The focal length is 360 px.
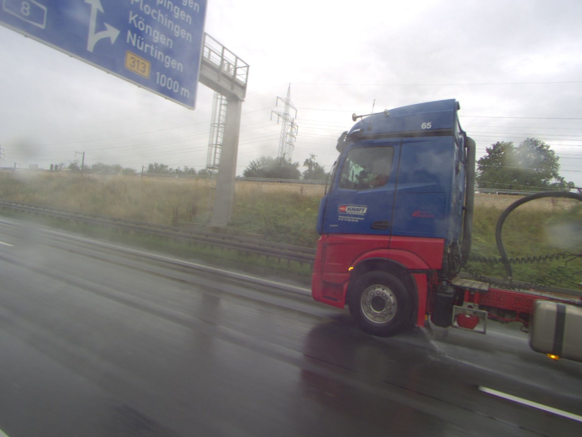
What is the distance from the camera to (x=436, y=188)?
549cm

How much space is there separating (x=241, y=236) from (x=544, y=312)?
44.8 ft

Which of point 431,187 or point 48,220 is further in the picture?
point 48,220

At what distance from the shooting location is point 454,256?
17.3 ft

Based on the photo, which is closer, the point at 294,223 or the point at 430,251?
the point at 430,251

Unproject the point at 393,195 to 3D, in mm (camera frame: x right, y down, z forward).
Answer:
(1645, -347, 5775)

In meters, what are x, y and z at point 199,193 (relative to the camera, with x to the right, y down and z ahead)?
(-6.77, -1.79, 26.62)

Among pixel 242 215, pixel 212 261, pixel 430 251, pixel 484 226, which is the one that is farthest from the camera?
pixel 242 215

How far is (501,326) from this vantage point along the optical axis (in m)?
4.91

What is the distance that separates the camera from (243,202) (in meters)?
23.0

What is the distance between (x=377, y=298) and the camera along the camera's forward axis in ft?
19.4

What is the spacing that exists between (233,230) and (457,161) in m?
13.6

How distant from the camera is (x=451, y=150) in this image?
5464mm

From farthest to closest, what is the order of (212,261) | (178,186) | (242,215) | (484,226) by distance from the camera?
(178,186) > (242,215) > (212,261) > (484,226)

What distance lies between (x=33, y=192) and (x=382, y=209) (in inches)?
1502

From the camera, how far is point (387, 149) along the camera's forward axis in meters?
5.95

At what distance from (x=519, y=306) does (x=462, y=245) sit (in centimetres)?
109

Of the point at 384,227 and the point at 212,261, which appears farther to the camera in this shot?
the point at 212,261

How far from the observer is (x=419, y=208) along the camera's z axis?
5562mm

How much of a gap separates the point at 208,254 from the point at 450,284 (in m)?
11.3

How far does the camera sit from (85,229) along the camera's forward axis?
20.1 m

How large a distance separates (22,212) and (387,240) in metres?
27.9

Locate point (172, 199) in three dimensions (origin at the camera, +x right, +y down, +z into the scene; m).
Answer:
(-8.60, -1.36, 25.94)
